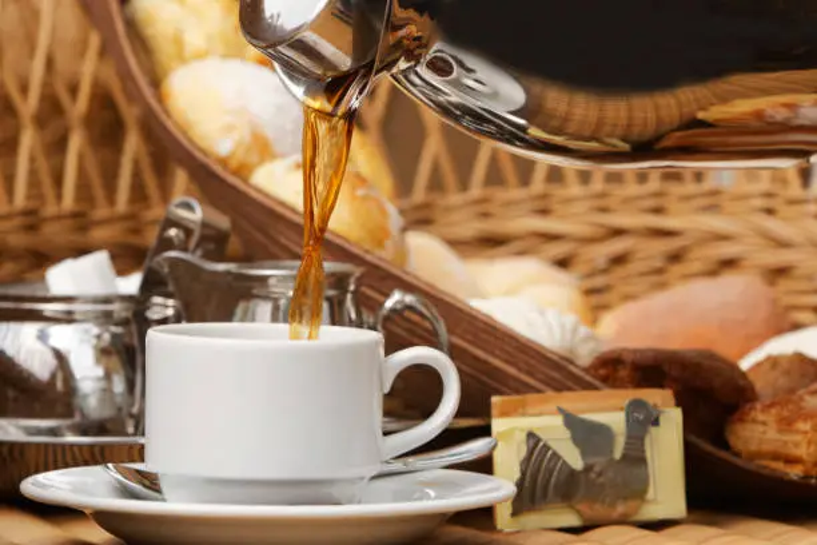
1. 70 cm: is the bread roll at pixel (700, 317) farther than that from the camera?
Yep.
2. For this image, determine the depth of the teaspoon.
Around 76.7 cm.
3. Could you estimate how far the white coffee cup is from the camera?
Around 71.5 cm.
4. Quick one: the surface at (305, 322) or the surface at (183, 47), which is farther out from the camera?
The surface at (183, 47).
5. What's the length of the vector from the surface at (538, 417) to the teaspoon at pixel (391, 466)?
Around 7.2 cm.
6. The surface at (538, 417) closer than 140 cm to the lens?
Yep.
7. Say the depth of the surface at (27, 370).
Around 84.5 cm.
